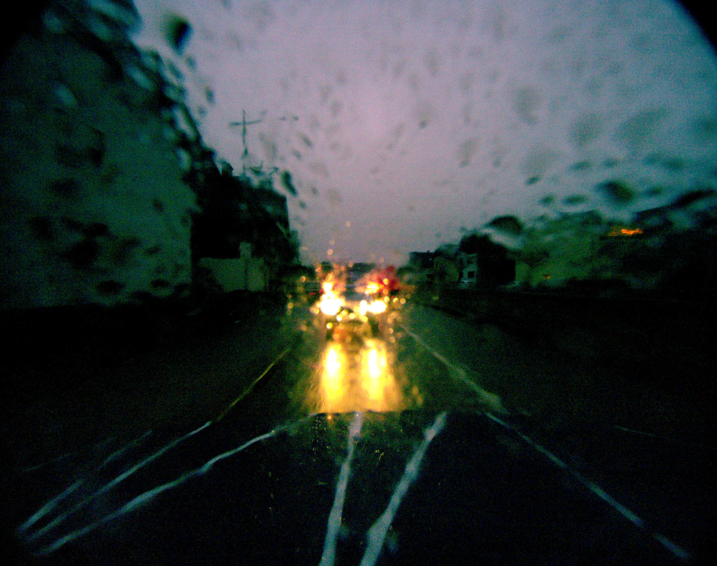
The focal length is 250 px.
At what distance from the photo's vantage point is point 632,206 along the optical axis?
24.3 metres

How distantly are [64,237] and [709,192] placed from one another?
3594cm

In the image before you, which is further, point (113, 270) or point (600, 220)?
point (600, 220)

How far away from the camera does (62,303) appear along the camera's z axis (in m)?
6.66

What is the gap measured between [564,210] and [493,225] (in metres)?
20.5

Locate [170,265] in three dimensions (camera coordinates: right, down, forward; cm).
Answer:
(-775, -85, 1032)

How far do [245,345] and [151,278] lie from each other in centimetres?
568

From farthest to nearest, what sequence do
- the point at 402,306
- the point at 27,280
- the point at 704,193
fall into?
1. the point at 704,193
2. the point at 402,306
3. the point at 27,280

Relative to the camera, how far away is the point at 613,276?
2379 cm

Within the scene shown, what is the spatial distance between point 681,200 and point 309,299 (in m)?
32.7

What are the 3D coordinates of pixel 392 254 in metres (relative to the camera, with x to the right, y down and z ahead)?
(2.43, -2.33, 18.71)

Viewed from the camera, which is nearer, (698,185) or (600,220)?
(698,185)

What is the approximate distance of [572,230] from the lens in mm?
26512

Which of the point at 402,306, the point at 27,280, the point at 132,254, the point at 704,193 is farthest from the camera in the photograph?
the point at 704,193

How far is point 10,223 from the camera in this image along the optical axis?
5.65 metres

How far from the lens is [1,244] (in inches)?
218

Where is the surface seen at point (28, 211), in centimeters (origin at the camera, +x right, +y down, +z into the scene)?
(-784, -176, 596)

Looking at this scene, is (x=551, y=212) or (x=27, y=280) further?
(x=551, y=212)

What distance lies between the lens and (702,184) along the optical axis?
19657 millimetres

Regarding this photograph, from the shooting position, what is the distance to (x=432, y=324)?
983 centimetres

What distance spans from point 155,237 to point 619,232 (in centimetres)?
3701

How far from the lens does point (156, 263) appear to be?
9621mm

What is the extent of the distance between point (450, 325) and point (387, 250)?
9.99 metres
